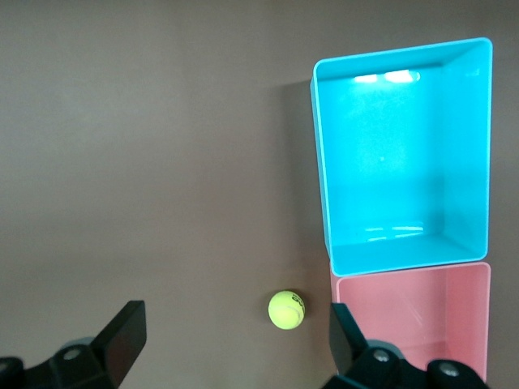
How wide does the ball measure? 2.7 inches
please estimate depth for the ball 21.1 inches
